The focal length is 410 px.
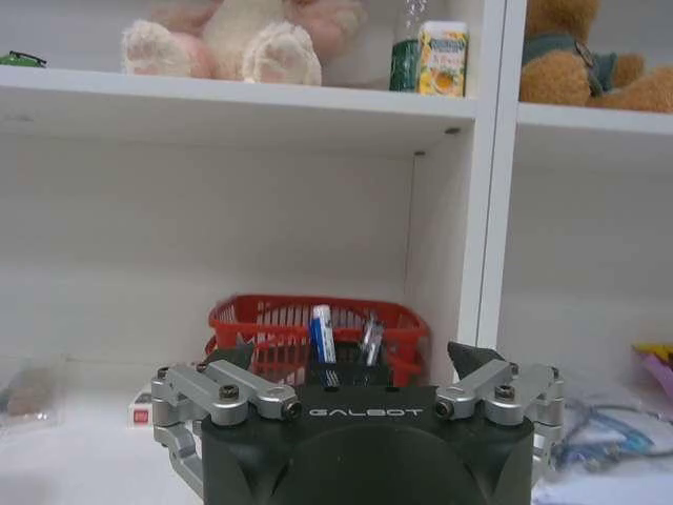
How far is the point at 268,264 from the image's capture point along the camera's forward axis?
1.995 feet

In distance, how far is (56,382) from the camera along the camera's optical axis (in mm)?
505

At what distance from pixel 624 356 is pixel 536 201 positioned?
284 mm

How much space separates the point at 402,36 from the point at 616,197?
418mm

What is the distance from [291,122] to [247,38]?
11.2 cm

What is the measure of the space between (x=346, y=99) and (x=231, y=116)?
0.12 m

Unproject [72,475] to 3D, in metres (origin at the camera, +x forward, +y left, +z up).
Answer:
(0.349, 0.221, -0.187)

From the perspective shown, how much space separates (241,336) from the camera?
43.5 cm

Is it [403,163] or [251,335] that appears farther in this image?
[403,163]

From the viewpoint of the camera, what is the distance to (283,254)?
0.61 meters

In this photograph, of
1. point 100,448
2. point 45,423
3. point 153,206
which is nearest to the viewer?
point 100,448

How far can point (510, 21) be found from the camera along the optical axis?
0.36 metres

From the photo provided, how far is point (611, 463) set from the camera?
1.248ft

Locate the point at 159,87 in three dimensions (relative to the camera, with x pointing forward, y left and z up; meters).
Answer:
(0.353, 0.148, 0.145)

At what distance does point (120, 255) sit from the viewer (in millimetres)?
600

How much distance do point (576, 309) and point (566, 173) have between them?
0.21 m

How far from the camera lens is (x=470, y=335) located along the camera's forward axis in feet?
1.25

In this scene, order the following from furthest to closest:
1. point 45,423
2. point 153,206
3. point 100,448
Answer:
point 153,206
point 45,423
point 100,448

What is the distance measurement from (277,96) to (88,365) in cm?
48.9

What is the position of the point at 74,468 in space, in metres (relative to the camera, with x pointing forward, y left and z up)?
(0.357, 0.225, -0.186)

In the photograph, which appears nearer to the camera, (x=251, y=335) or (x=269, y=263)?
(x=251, y=335)

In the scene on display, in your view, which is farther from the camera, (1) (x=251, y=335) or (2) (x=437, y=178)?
(2) (x=437, y=178)

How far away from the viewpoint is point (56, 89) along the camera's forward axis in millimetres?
350
